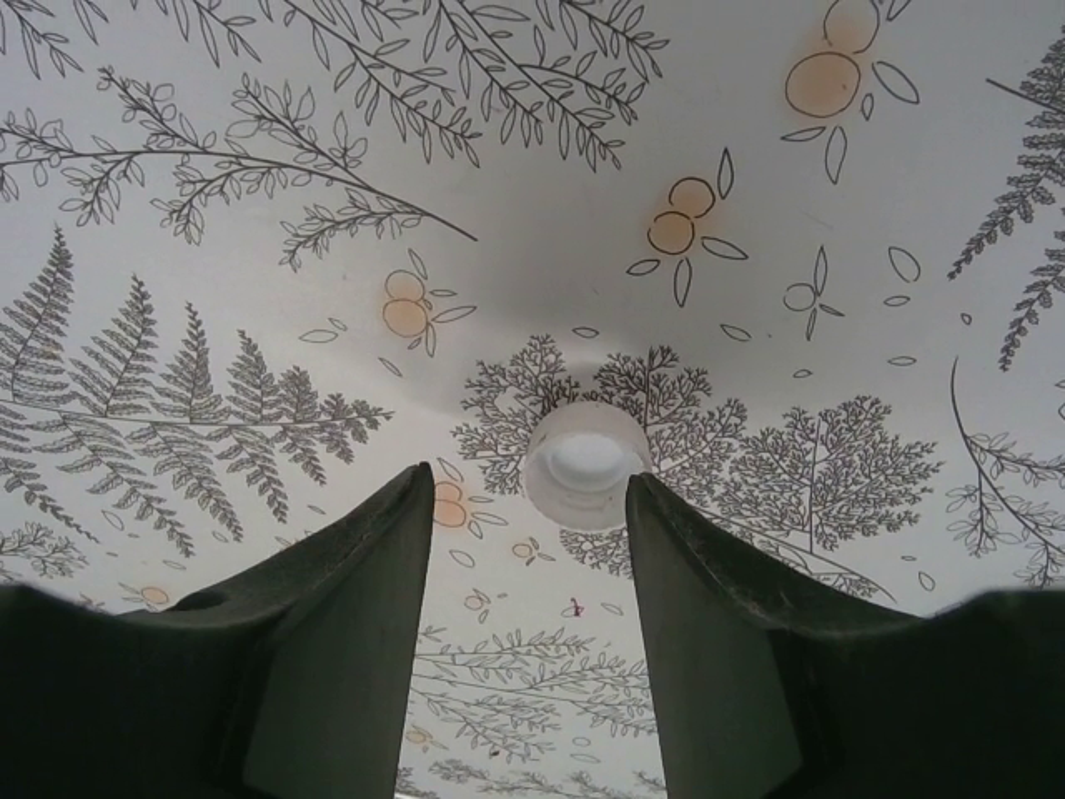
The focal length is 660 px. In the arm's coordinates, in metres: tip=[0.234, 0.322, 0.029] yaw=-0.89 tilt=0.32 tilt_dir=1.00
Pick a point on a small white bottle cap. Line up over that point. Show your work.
Small white bottle cap: pixel (586, 448)
Where the gripper would land: (530, 465)
Error right in the picture ≈ 0.014 m
Error up in the picture ≈ 0.004 m
Picture right, in the arm's axes = (cos(yaw), sin(yaw)) = (cos(-0.89), sin(-0.89)) = (0.629, -0.777)
Picture up, in the arm's axes = (-sin(yaw), cos(yaw)) = (0.777, 0.629)
Move = error right · picture right + error up · picture up = 0.014 · (0.629, -0.777) + 0.004 · (0.777, 0.629) = (0.012, -0.008) m
Goal = tip + move = (0.234, 0.322) + (0.012, -0.008) = (0.246, 0.314) m
Distance to move = √(0.012² + (-0.008)²) = 0.014 m
Lined up already (within 0.02 m)? 0.014 < 0.02, so yes
